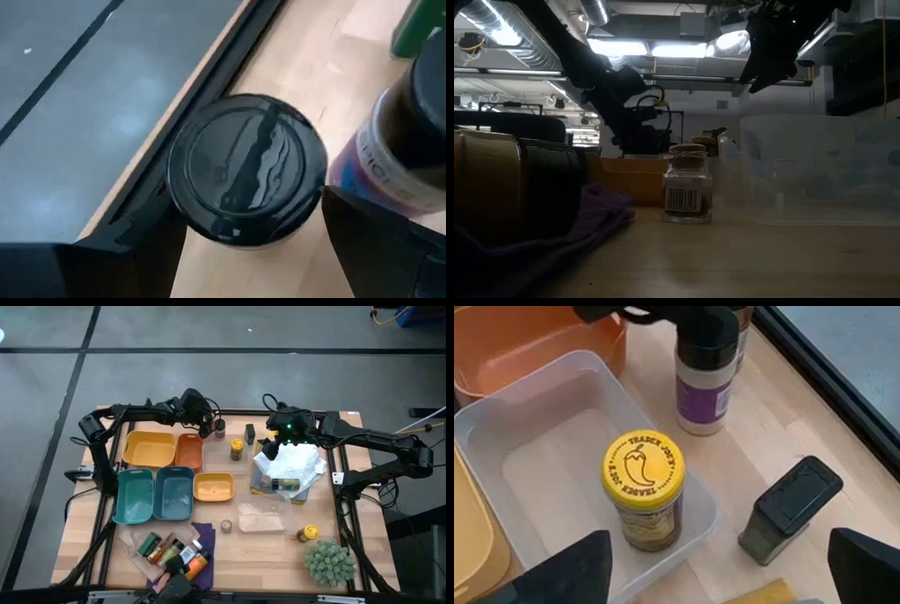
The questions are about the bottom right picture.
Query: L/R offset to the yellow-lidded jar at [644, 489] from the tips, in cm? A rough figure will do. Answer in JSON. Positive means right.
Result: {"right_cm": -3}
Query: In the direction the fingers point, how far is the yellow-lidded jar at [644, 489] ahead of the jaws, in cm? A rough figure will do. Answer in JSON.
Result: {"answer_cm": 11}
